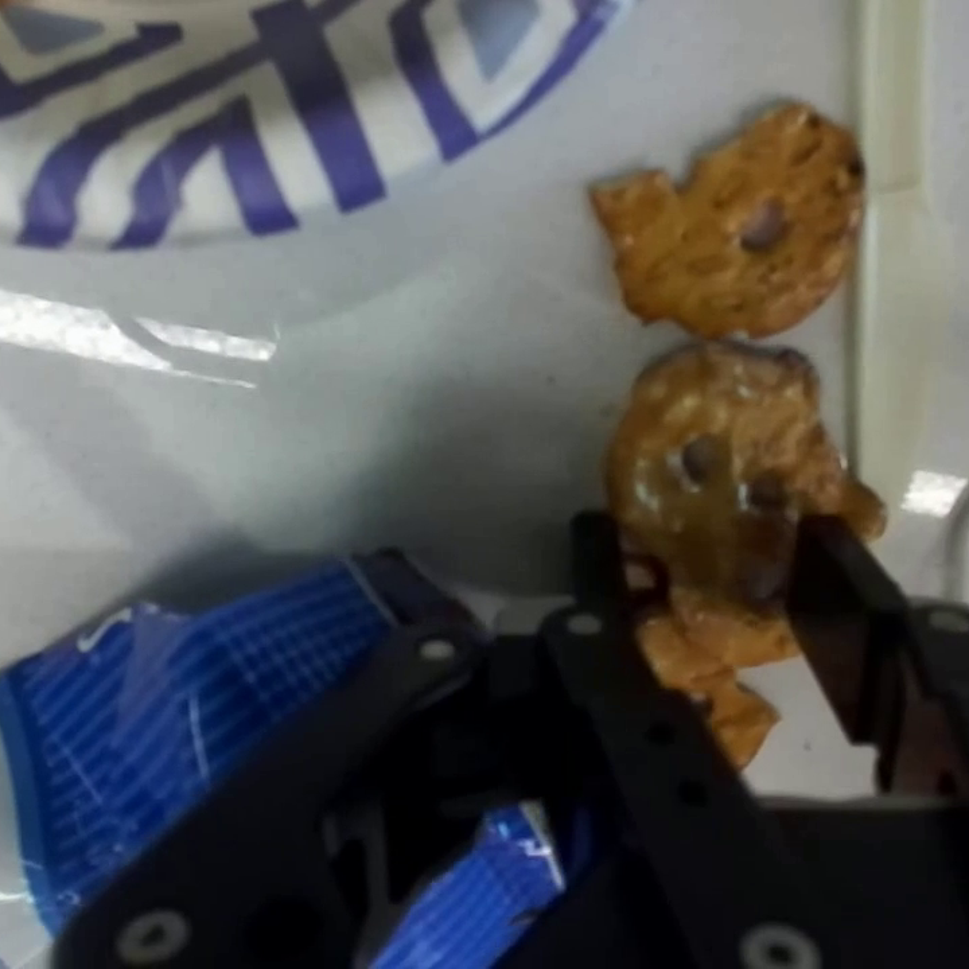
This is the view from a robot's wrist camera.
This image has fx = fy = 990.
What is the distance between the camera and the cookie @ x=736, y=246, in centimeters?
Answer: 15.5 cm.
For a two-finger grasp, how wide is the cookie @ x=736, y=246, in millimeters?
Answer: 42 mm.
